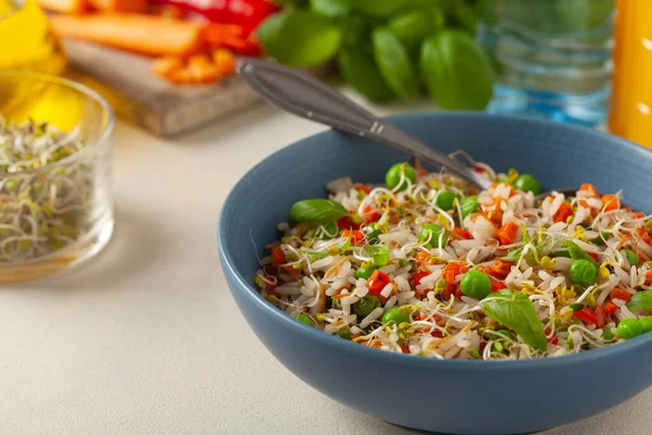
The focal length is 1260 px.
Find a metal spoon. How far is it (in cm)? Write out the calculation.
Location: (346, 114)
Edges: (238, 65), (567, 196)
Size in the image = √((567 - 238)² + (196 - 65)²) = 354 px
Actual size ≈ 15.1 cm
Depth = focal length · actual size / size in the image = 1260 · 15.1 / 354 = 53.7 cm
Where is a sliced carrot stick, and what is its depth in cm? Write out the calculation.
Location: (133, 33)
Edges: (51, 22), (200, 40)
Size in the image = √((200 - 51)² + (40 - 22)²) = 150 px
Actual size ≈ 8.1 cm
Depth = focal length · actual size / size in the image = 1260 · 8.1 / 150 = 68.0 cm
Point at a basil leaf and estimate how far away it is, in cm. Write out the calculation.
Location: (300, 38)
Edges: (258, 33), (340, 42)
Size in the image = √((340 - 258)² + (42 - 33)²) = 82 px
Actual size ≈ 4.2 cm
Depth = focal length · actual size / size in the image = 1260 · 4.2 / 82 = 64.5 cm
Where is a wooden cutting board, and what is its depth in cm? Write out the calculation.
Location: (153, 90)
Edges: (71, 64), (249, 106)
Size in the image = √((249 - 71)² + (106 - 64)²) = 183 px
Actual size ≈ 9.4 cm
Depth = focal length · actual size / size in the image = 1260 · 9.4 / 183 = 64.7 cm
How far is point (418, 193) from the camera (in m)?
0.52
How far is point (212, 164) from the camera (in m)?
0.62
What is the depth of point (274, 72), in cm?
55.0
